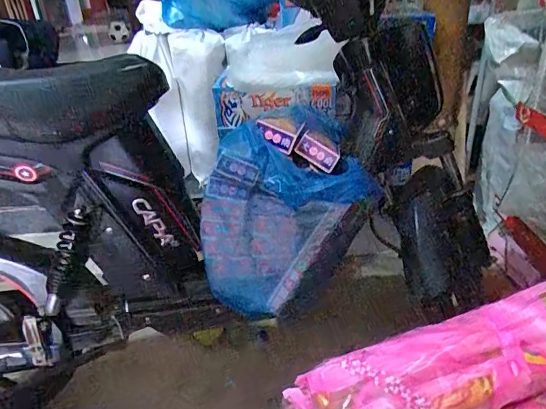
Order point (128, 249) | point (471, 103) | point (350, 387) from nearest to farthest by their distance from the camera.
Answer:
1. point (350, 387)
2. point (128, 249)
3. point (471, 103)

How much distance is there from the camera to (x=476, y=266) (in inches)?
45.57

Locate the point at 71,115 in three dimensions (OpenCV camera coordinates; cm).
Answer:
(-34.1, -15.1, 75.7)

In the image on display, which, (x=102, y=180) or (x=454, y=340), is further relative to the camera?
(x=102, y=180)

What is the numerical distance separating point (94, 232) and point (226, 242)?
258 millimetres

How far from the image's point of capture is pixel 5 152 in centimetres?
76.1

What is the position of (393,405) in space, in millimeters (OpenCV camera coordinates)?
(97, 162, 355)

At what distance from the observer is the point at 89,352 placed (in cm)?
93.7

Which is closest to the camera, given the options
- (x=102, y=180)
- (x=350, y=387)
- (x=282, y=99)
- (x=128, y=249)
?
(x=350, y=387)

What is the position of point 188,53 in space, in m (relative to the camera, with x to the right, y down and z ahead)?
(-0.324, -0.579, 1.701)

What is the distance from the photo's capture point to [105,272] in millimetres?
918

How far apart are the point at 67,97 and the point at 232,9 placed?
1.055 meters

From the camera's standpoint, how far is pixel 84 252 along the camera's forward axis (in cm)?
88.9

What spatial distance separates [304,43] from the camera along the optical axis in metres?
1.110

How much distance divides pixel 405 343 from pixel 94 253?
0.697 metres

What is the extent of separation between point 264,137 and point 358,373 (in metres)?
0.556

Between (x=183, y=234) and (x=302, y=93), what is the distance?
0.618 metres

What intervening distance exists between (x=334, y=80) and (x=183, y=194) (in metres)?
0.583

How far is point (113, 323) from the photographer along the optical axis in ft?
3.085

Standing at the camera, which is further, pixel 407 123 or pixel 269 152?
pixel 407 123

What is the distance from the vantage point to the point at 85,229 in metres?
0.863

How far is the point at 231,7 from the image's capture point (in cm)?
161.1

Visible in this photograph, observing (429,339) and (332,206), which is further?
(332,206)
